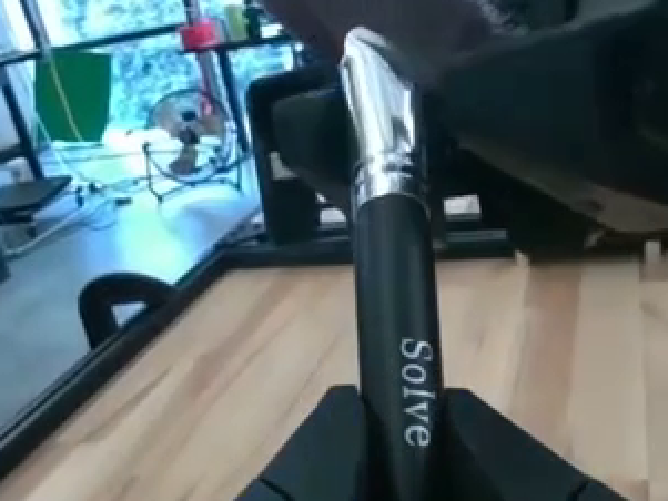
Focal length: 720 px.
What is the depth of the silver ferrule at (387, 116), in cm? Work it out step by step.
Actual span ≈ 1.1 cm
Edges: (351, 120), (413, 114)
Span in pixels = sqrt((413 - 351)^2 + (120 - 114)^2) = 62 px
Distance from the camera = focal length * actual span / span in pixels = 720 * 1.1 / 62 = 12.8 cm
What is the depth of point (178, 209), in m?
4.131
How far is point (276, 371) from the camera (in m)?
0.549
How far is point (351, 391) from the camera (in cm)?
10.3
